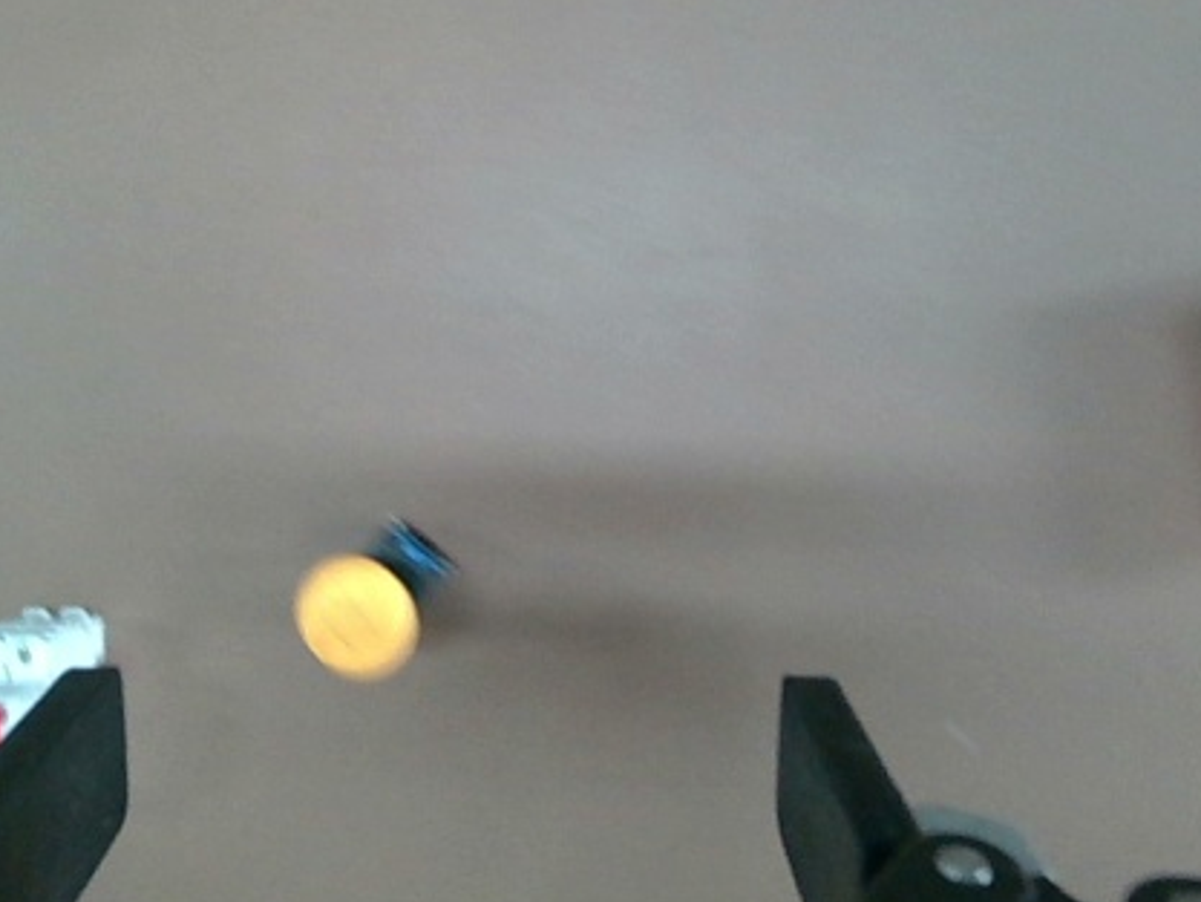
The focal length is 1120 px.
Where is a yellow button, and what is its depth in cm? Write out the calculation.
Position in the image: (352, 609)
Endpoints: (311, 572), (403, 664)
Span in the image = √((403 - 311)² + (664 - 572)²) = 130 px
Actual span ≈ 4.4 cm
Distance from the camera = focal length · actual span / span in the image = 1120 · 4.4 / 130 = 37.9 cm
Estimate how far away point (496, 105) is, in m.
0.458
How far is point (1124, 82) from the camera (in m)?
0.434
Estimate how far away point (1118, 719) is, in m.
0.427
